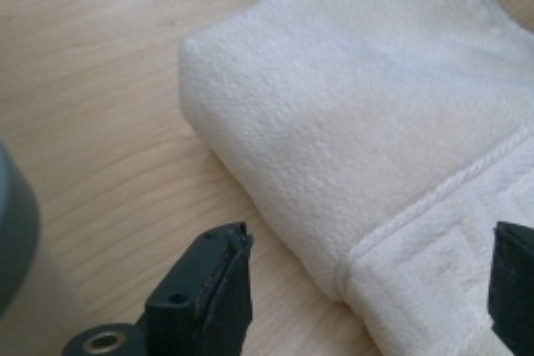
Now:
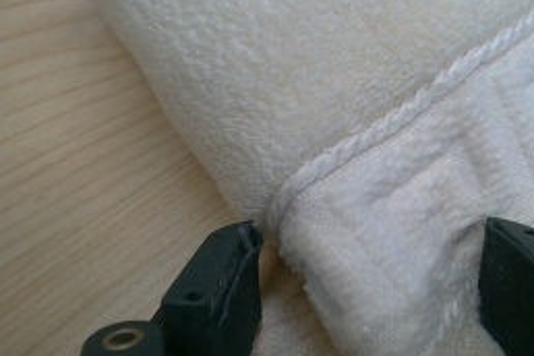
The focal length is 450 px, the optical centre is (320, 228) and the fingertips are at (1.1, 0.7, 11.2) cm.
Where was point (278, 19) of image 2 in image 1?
[333, 161]
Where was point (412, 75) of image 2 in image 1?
[421, 186]
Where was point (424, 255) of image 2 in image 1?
[440, 300]
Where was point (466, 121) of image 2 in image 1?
[460, 213]
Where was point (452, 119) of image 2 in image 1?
[450, 211]
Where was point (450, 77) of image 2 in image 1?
[445, 188]
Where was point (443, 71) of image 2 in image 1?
[441, 184]
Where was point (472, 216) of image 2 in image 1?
[472, 274]
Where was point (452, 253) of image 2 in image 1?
[459, 298]
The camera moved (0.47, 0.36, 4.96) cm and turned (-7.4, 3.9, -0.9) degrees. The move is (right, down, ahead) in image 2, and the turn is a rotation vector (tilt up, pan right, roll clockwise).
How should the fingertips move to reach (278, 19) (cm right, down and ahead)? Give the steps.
In image 1: (333, 161)
Lens distortion: small
Corrected for the turn = (333, 161) rotated by (7.4, -3.9, 0.9) degrees = (304, 100)
Shift in y = 100 - 19 = 81 px
Pixels from centre = 100 - 228 = -128 px
Depth = (focal length × move down - pixels from centre × move ahead) / shift = (450 × 0.36 - (-128) × 4.96) / 81 = (162 - (-634.88)) / 81 = 796.88 / 81 = 9.8 cm
Right of the camera = (x - centre x) × depth / focal length = (278 - 320) × 9.8 / 450 = -0.9 cm
Down from the camera = (y - centre y) × depth / focal length = (19 - 228) × 9.8 / 450 = -4.6 cm
Offset = (right, down, depth) - fingertips = (-0.9, -4.6, 9.8) - (1.1, 0.7, 11.2) = (-2.0, -5.3, -1.4) cm
If I closed now, would that point be between the fingertips? no
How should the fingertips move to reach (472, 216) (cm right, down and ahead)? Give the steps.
In image 1: (472, 274)
Lens distortion: small
Corrected for the turn = (472, 274) rotated by (7.4, -3.9, 0.9) degrees = (438, 217)
Shift in x = 438 - 472 = -34 px
Pixels from centre = 438 - 320 = 118 px
Depth = (focal length × move right - pixels from centre × move ahead) / shift = (450 × 0.47 - 118 × 4.96) / (-34) = (211.5 - 585.28) / (-34) = -373.78 / (-34) = 11.0 cm
Right of the camera = (x - centre x) × depth / focal length = (472 - 320) × 11.0 / 450 = 3.7 cm
Down from the camera = (y - centre y) × depth / focal length = (216 - 228) × 11.0 / 450 = -0.3 cm
Offset = (right, down, depth) - fingertips = (3.7, -0.3, 11.0) - (1.1, 0.7, 11.2) = (2.6, -1.0, -0.2) cm
If I closed now, would that point be between the fingertips? maybe
